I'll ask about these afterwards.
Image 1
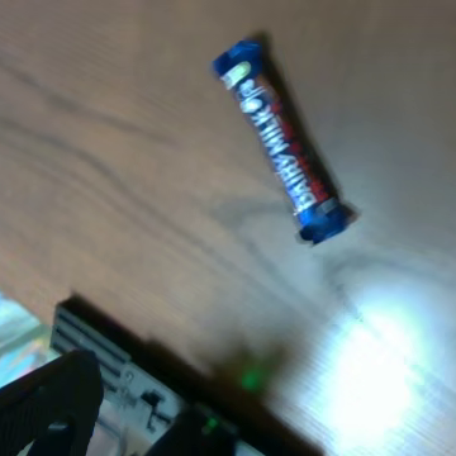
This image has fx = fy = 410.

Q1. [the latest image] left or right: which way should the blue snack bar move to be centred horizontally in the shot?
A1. left

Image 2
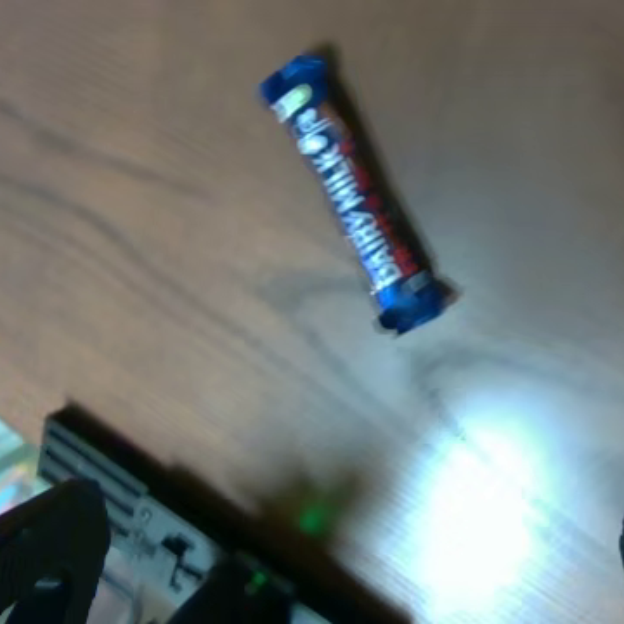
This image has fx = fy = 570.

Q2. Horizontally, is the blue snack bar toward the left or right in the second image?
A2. right

